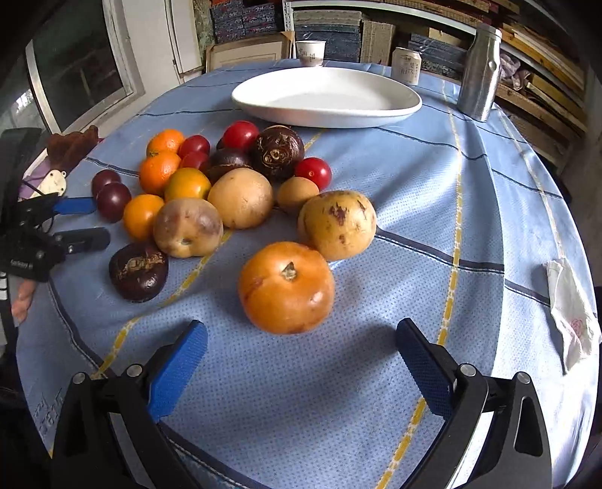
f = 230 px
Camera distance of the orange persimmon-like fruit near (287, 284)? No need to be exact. I'd estimate 0.09 metres.
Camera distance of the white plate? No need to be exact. I'd estimate 0.28 metres.
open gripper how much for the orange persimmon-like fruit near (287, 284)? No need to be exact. Somewhere near 0.04 metres.
